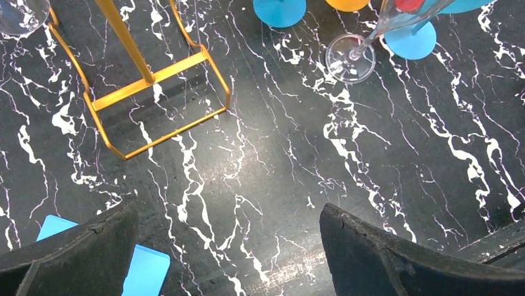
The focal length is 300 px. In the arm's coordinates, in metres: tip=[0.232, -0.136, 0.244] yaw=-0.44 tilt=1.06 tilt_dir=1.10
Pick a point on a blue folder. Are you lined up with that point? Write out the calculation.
Blue folder: at (150, 261)
Spot straight below the gripper: (222, 220)
Gap right in the image: about -0.085 m
Gap up in the image: about -0.050 m
Image right, in the arm's axes = (cos(yaw), sin(yaw)) = (cos(-0.44), sin(-0.44)) = (0.905, -0.426)
Image up, in the arm's axes = (-sin(yaw), cos(yaw)) = (0.426, 0.905)
Move = gap right * image right + gap up * image up = -0.085 * (0.905, -0.426) + (-0.050) * (0.426, 0.905) = (-0.098, -0.009) m
New position = tip + move = (0.232, -0.136) + (-0.098, -0.009) = (0.134, -0.145) m
Distance to move = sqrt((-0.098)^2 + (-0.009)^2) = 0.098 m
Lined up (within 0.02 m)? 0.098 >= 0.02, so no
